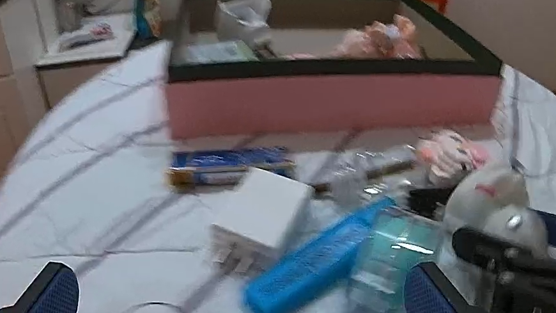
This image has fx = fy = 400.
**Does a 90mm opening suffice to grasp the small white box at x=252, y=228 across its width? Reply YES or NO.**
YES

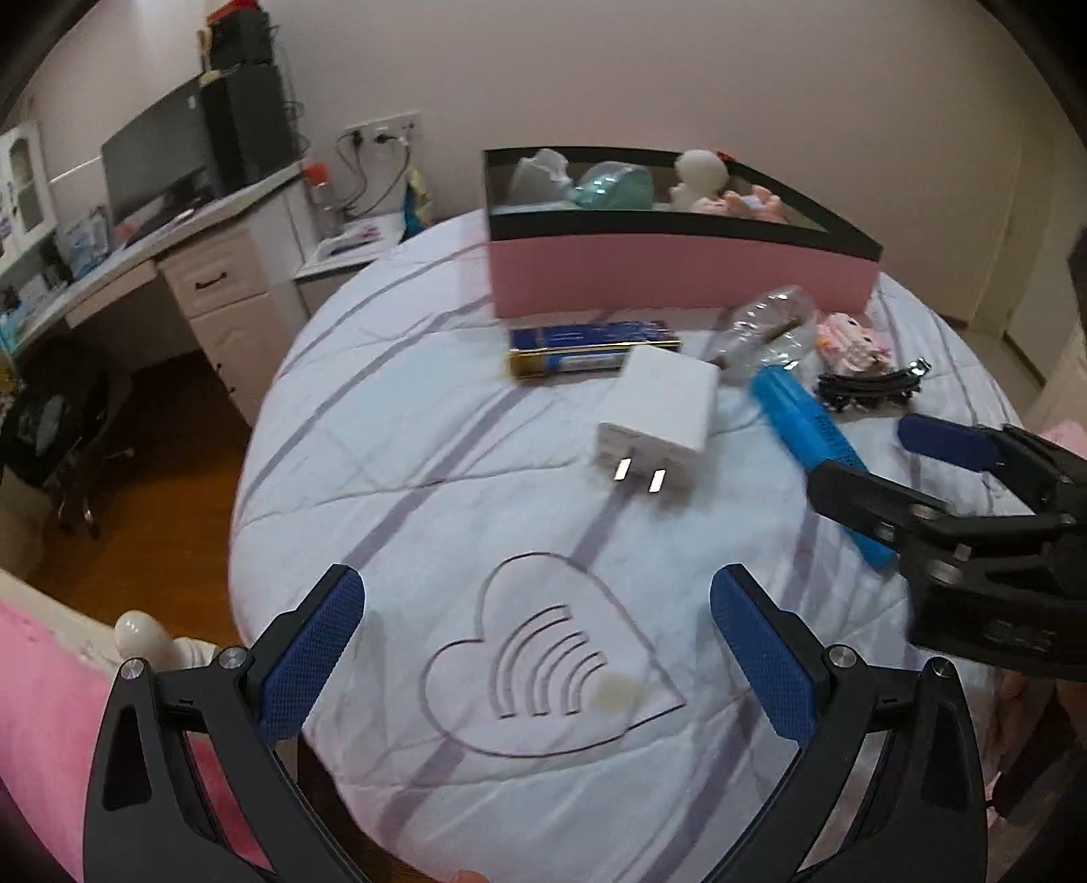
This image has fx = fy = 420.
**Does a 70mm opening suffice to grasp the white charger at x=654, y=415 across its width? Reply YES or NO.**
YES

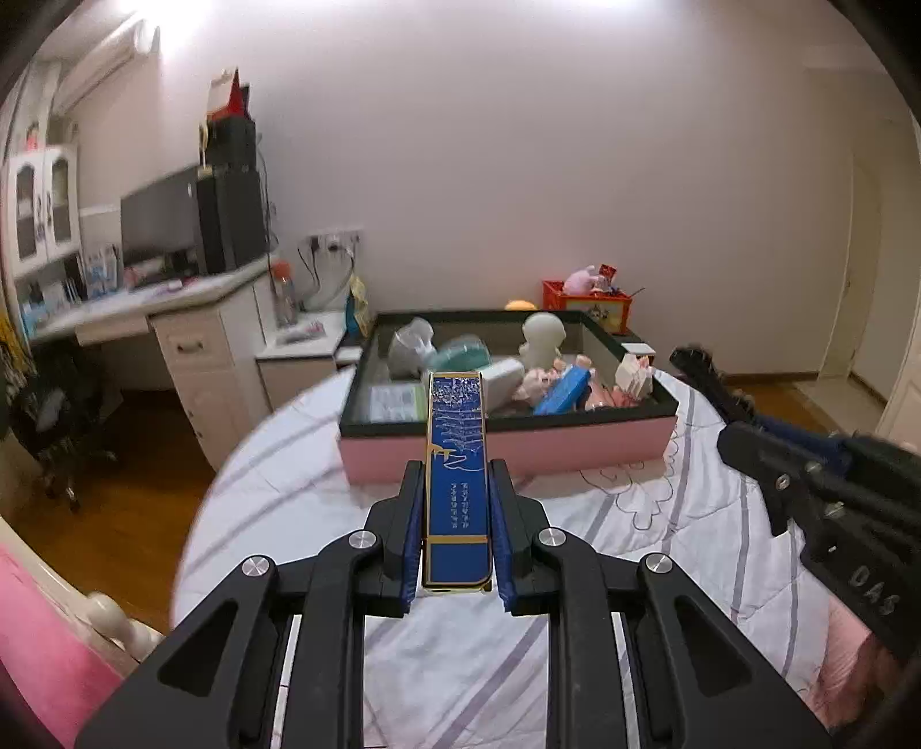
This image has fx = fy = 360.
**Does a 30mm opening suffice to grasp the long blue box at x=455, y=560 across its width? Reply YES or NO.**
YES

